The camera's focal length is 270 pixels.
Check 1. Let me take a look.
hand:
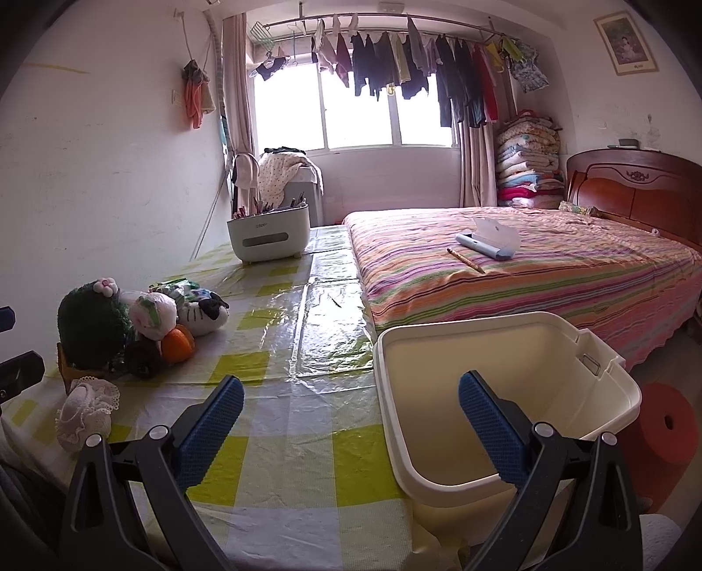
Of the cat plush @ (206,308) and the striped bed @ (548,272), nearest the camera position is the cat plush.
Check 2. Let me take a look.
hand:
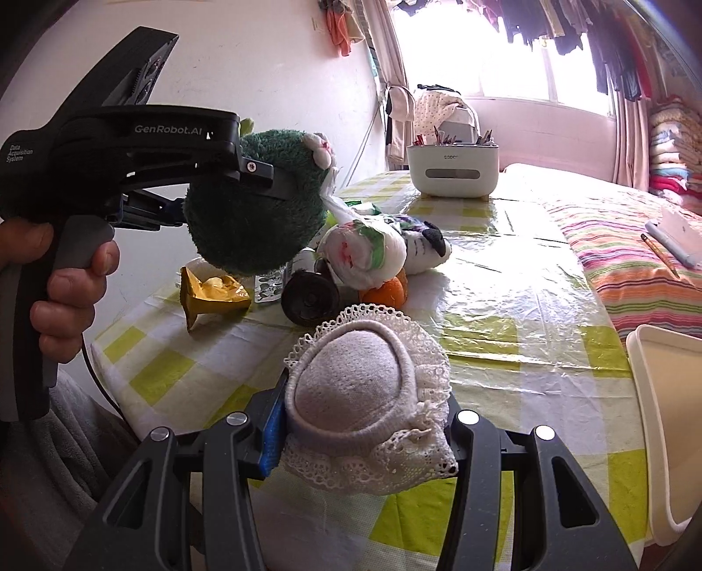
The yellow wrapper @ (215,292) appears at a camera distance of 0.23 m.
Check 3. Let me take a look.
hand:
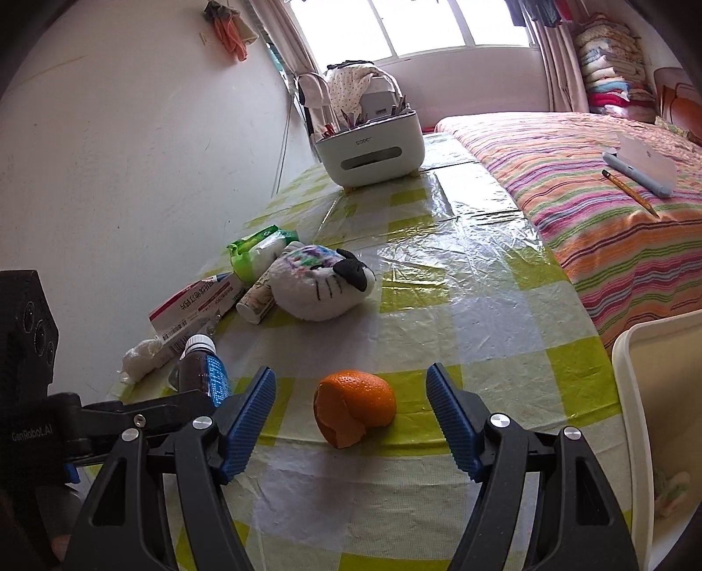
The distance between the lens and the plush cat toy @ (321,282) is 0.20 m.
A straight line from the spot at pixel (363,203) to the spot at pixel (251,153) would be 0.85 m long.
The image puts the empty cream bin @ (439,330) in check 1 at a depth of 0.25 m.
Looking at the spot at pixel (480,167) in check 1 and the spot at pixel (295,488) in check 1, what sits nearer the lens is the spot at pixel (295,488) in check 1.
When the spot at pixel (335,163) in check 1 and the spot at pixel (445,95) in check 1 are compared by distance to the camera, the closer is the spot at pixel (445,95) in check 1.
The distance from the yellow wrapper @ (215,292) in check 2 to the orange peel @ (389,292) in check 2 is 0.16 m.
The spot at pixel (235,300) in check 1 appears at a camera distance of 0.41 m.
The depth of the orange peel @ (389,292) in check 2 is 0.20 m.
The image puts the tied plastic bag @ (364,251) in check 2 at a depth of 0.16 m.
